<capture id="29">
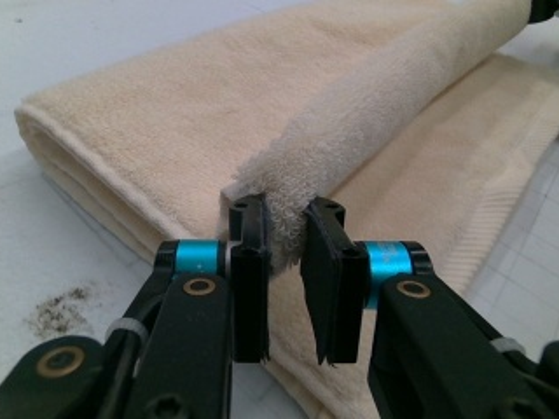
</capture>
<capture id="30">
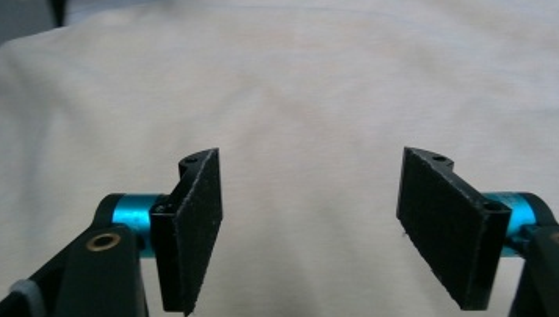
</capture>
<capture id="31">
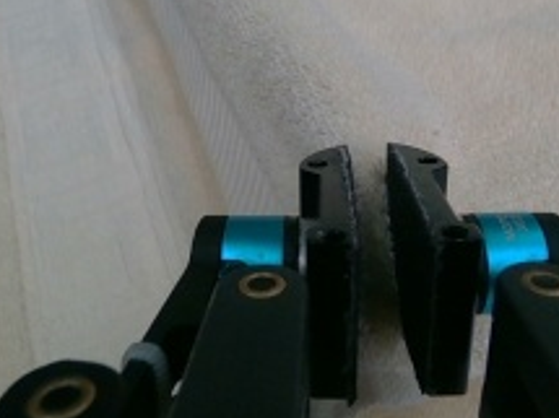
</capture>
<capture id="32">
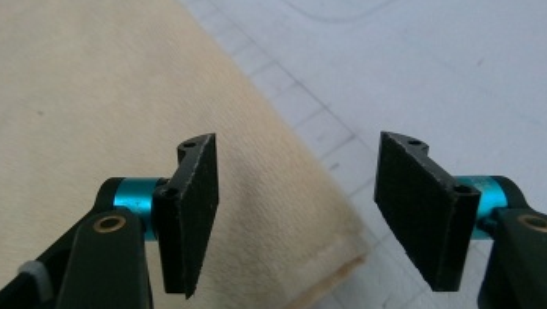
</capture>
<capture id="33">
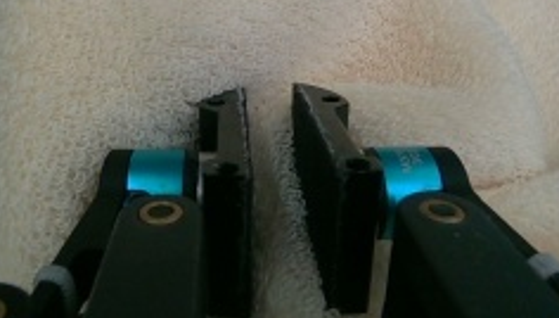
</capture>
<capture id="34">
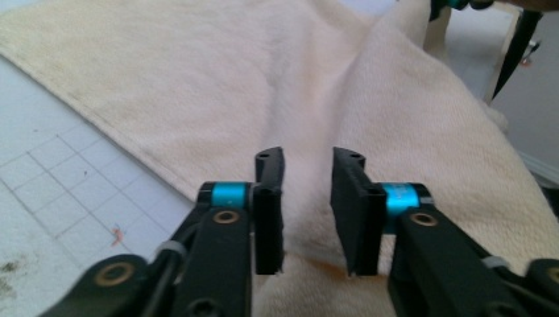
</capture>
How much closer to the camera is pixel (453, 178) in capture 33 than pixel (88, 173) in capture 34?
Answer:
0.101 meters
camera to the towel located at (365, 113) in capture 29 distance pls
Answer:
Approximately 0.181 meters
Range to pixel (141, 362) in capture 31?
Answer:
Approximately 0.066 meters
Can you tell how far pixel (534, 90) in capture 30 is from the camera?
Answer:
Approximately 0.197 meters
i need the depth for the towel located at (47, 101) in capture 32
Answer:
Approximately 0.172 meters
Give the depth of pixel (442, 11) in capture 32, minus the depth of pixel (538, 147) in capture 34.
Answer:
-0.965 meters
